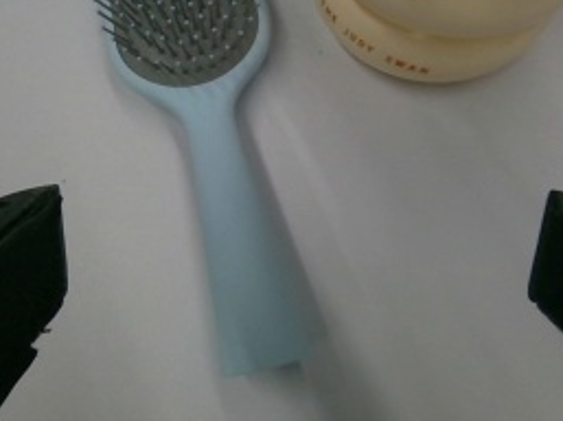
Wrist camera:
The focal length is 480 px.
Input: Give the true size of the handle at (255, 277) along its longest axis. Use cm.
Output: About 10 cm.
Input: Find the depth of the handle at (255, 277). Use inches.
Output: 6 in, roughly.
